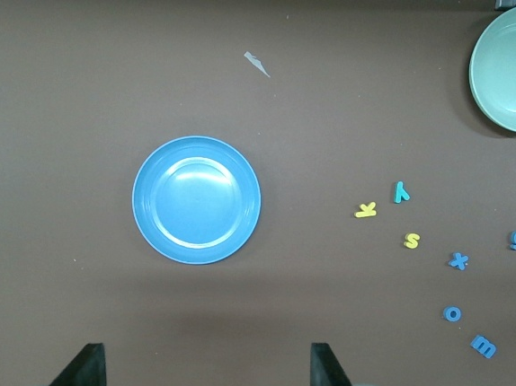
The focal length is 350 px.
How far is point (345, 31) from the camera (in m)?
0.550
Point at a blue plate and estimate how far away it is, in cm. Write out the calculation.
Position in the image: (195, 190)
Opposite edges: (132, 199), (260, 199)
Size in pixels = 260 - 132 = 128 px
Physical size: about 19.7 cm
Distance from the camera = focal length * physical size / size in pixels = 350 * 19.7 / 128 = 53.9 cm
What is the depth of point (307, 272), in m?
0.569
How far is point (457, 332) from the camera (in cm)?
57.8
